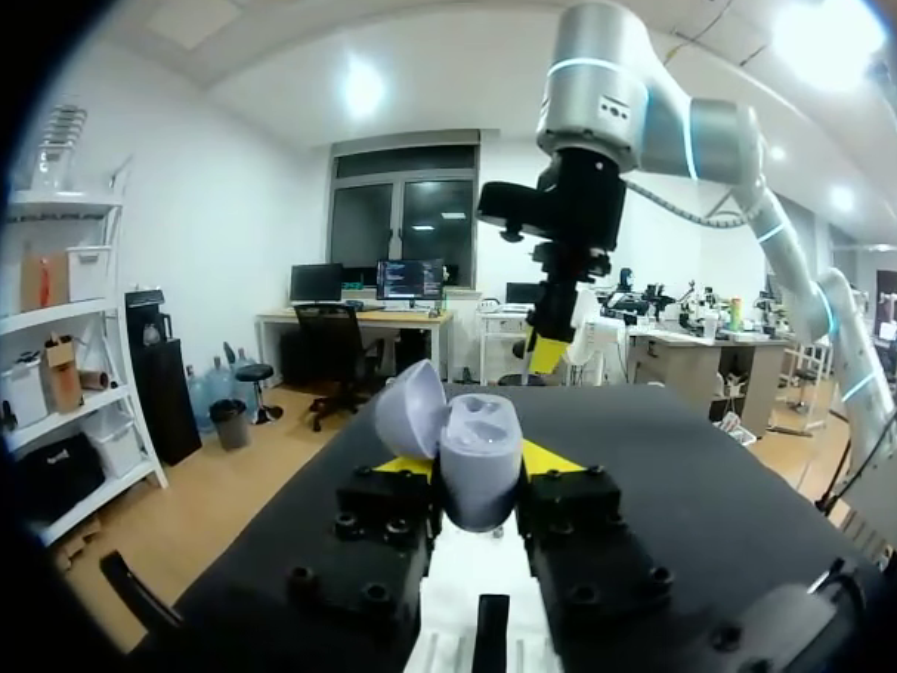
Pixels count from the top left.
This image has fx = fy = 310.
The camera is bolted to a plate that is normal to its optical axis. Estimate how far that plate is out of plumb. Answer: approximately 10°
